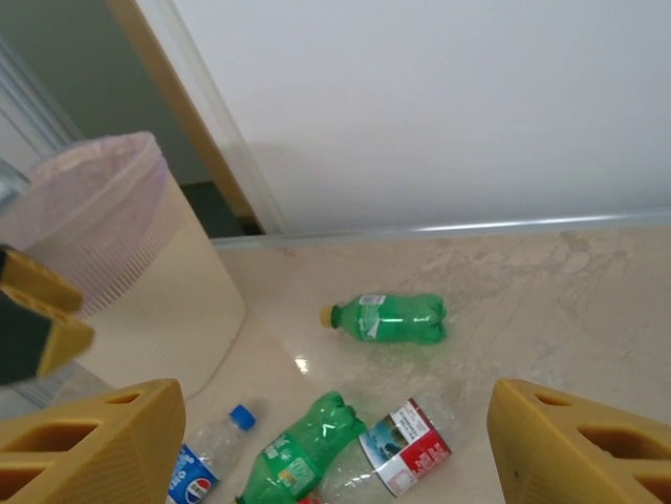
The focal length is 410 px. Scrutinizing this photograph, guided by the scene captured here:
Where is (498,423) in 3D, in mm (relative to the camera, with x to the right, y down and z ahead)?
(36, 38, 90)

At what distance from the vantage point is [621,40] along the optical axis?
0.483 metres

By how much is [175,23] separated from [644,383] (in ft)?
2.531

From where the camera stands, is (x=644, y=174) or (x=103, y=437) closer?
(x=103, y=437)

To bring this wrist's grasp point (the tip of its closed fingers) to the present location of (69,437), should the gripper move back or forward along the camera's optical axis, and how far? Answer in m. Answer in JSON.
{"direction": "back", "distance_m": 0.022}

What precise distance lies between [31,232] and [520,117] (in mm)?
705

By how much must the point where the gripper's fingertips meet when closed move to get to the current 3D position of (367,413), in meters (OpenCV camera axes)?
(0.039, 0.154, 0.379)

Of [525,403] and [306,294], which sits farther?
[306,294]

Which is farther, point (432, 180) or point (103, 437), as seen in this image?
point (432, 180)

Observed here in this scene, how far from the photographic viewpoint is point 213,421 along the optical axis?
21.04 inches

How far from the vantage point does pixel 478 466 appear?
15.54 inches

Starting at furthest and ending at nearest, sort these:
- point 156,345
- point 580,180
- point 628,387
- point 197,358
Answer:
1. point 580,180
2. point 197,358
3. point 156,345
4. point 628,387

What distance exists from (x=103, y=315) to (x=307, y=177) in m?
0.439

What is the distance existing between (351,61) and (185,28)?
274 millimetres

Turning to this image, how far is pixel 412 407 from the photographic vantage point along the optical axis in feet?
1.270

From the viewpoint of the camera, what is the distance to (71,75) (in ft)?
6.759

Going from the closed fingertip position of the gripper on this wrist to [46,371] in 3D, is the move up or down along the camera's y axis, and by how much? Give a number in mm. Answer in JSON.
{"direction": "down", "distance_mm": 39}

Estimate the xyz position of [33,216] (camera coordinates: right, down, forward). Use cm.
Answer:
(-42.4, -4.6, 57.9)

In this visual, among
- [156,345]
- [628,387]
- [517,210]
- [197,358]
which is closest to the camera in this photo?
[628,387]

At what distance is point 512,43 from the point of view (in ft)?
1.699

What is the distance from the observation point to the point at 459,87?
22.67 inches

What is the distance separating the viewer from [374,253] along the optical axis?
672 millimetres

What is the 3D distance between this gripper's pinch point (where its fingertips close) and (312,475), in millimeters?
360

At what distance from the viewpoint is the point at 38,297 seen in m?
0.319

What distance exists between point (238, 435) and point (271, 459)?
0.115 meters

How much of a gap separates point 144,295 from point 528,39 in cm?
56.1

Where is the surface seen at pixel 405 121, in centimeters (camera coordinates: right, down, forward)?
(11.1, -19.8, 63.7)
